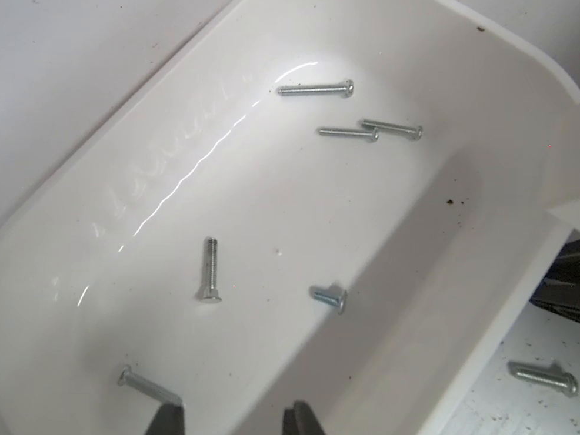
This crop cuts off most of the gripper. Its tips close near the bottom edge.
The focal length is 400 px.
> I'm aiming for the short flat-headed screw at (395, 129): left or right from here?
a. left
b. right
b. right
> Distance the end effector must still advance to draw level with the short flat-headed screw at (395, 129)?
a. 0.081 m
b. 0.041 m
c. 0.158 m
c. 0.158 m
